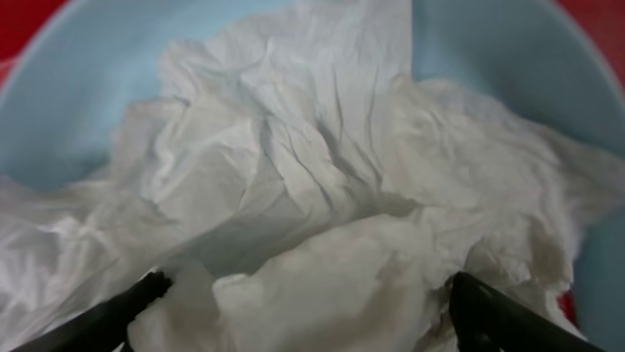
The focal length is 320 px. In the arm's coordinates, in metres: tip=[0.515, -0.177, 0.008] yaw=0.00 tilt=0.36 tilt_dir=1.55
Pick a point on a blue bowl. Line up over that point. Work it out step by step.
Blue bowl: at (51, 125)
Spot straight below the gripper: (310, 289)
Error right in the picture ≈ -0.074 m
Error up in the picture ≈ 0.048 m
Picture right, in the arm's axes = (cos(yaw), sin(yaw)) = (cos(0.00), sin(0.00)) = (1.000, 0.000)
Picture up, in the arm's axes = (-sin(yaw), cos(yaw)) = (0.000, 1.000)
Move = error right × picture right + error up × picture up = -0.074 × (1.000, 0.000) + 0.048 × (0.000, 1.000) = (-0.074, 0.048) m
Target = tip + move = (0.515, -0.177) + (-0.074, 0.048) = (0.441, -0.129) m
Distance to move = √((-0.074)² + 0.048²) = 0.088 m
Lined up already (within 0.02 m)? 0.088 ≥ 0.02, so no
